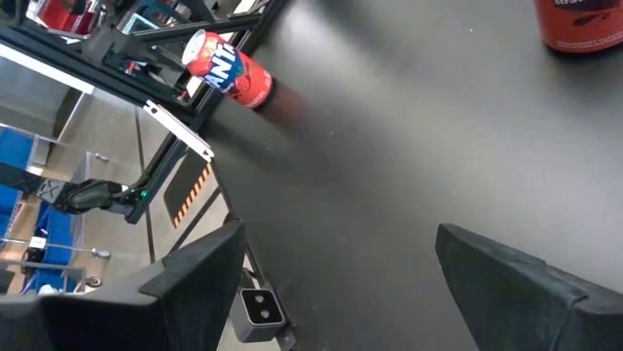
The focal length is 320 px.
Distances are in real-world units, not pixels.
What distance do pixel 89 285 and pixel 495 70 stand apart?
12.509ft

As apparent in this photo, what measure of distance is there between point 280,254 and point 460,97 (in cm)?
25.1

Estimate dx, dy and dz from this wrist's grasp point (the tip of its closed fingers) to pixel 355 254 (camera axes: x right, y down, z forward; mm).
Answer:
(30, 55, 193)

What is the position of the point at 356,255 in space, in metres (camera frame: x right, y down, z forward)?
(0.041, 0.075, 0.301)

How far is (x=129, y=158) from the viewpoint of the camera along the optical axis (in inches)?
131.64

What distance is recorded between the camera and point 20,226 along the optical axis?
315.2 cm

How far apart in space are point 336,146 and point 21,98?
19.570 feet

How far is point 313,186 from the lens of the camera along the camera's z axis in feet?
1.210

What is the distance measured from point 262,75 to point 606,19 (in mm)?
396

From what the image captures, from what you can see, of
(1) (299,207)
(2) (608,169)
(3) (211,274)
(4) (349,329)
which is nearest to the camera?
(3) (211,274)

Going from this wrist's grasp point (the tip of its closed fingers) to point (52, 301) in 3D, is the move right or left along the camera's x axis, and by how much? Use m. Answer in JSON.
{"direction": "left", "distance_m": 0.041}

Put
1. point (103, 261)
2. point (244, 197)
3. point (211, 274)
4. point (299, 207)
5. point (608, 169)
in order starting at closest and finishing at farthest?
point (211, 274), point (608, 169), point (299, 207), point (244, 197), point (103, 261)

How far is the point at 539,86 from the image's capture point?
0.241 meters

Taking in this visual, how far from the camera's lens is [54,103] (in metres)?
4.732

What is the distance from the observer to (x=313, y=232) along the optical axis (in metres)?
0.346

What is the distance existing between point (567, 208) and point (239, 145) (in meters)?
0.423

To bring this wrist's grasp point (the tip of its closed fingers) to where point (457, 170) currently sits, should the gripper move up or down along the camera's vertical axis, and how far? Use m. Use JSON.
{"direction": "up", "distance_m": 0.025}

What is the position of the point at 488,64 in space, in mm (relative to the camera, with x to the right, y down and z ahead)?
(154, -99, 274)

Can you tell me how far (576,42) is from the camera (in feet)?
0.714

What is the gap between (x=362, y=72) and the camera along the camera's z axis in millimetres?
376

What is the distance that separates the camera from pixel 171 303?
2.35 inches

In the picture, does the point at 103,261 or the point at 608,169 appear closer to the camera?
the point at 608,169

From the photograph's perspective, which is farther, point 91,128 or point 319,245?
point 91,128

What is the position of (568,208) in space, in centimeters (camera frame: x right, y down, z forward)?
(16.9, 2.0, 20.5)

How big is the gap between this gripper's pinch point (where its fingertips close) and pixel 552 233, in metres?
0.178

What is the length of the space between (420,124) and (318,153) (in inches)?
5.00

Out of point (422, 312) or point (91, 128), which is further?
point (91, 128)
